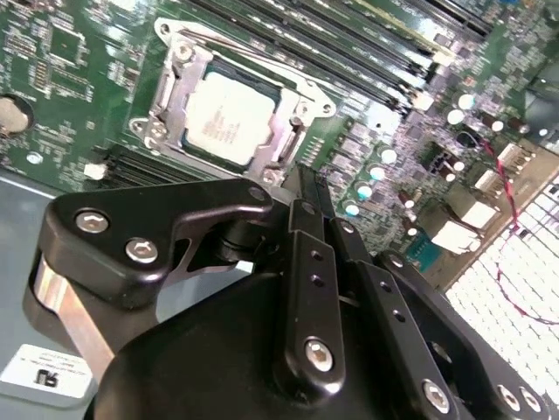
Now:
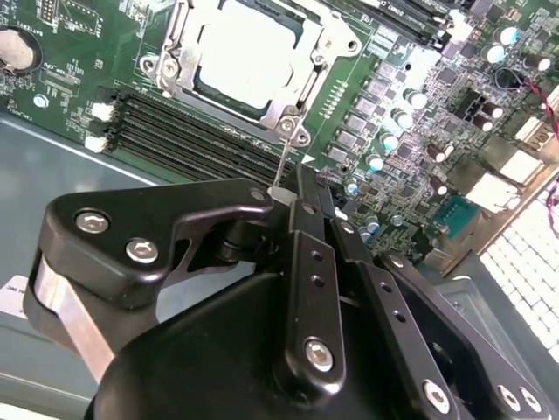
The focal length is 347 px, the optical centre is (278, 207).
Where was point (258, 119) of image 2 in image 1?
[242, 173]
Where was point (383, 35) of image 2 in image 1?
[355, 99]
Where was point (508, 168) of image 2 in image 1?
[469, 216]
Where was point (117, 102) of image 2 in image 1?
[109, 163]
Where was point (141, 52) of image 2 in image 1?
[131, 115]
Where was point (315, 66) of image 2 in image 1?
[294, 127]
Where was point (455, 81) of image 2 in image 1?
[421, 137]
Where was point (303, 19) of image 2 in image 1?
[281, 88]
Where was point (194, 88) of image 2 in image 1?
[181, 147]
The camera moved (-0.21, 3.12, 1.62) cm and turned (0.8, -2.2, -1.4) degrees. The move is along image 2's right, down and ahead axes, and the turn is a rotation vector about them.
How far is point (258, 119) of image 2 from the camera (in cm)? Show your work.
Match in image 1: (242, 173)
Lens distortion: small
Without the rotation = (242, 173) rotated by (-0.8, 2.2, 1.4) degrees = (256, 177)
Disparity in y = 177 - 119 = 58 px
Pixels from centre = 177 - 207 = -30 px
Depth = (focal length * move down - pixels from centre * move ahead) / disparity = (347 * 3.12 - (-30) * 1.62) / 58 = (1082.64 - (-48.6)) / 58 = 1131.24 / 58 = 19.5 cm
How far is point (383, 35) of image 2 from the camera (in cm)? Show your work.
Match in image 1: (355, 99)
Lens distortion: small
Without the rotation = (355, 99) rotated by (-0.8, 2.2, 1.4) degrees = (371, 105)
Disparity in y = 105 - 35 = 70 px
Pixels from centre = 105 - 207 = -102 px
Depth = (focal length * move down - pixels from centre * move ahead) / disparity = (347 * 3.12 - (-102) * 1.62) / 70 = (1082.64 - (-165.24)) / 70 = 1247.88 / 70 = 17.8 cm
